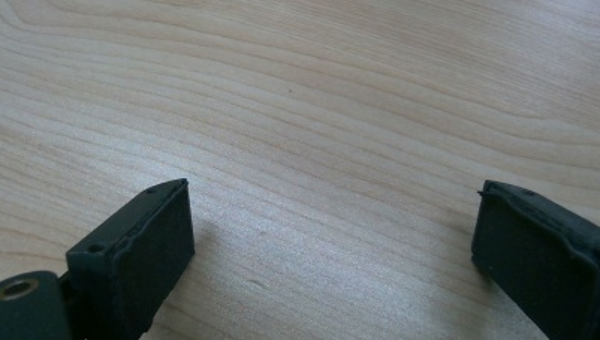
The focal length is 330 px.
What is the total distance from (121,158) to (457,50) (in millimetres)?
146

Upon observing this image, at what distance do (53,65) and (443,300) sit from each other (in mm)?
177

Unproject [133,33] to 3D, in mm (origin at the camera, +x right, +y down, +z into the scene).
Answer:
(-76, -62, 148)

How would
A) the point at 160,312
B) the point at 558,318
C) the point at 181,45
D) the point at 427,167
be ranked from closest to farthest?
1. the point at 558,318
2. the point at 160,312
3. the point at 427,167
4. the point at 181,45

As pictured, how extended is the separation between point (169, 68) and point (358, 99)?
81mm

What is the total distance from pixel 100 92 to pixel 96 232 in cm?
9.2

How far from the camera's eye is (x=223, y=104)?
13.1 centimetres

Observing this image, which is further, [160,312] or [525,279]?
[160,312]

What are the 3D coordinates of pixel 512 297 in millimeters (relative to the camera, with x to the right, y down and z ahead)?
(51, 30, 76)

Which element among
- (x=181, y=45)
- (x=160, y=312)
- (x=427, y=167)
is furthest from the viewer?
(x=181, y=45)

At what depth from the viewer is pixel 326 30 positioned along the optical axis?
0.149 metres

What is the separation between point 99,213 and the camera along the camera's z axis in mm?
110

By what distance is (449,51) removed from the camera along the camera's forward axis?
0.144m

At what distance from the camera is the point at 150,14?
154 millimetres

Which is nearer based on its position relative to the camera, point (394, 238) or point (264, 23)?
point (394, 238)

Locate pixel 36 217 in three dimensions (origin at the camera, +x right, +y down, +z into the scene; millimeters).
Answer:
(-89, 16, 110)

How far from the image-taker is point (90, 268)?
5.8cm

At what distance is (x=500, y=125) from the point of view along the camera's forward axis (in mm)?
126

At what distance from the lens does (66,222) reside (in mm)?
109

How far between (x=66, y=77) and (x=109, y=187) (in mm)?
60

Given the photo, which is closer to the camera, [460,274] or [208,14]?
[460,274]

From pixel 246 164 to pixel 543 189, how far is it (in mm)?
107

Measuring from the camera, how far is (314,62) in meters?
0.140
